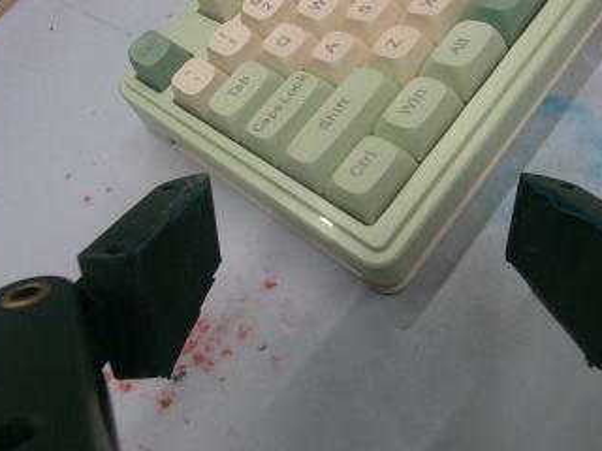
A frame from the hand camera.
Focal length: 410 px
For my lab report, what is the width of the Ctrl key? Answer in a sentence. -> The real width of the Ctrl key is roughly 2.2 cm.
Estimate the distance from the camera to the Ctrl key. Answer in a sentence. -> The estimated depth of the Ctrl key from the camera is 11.1 cm.
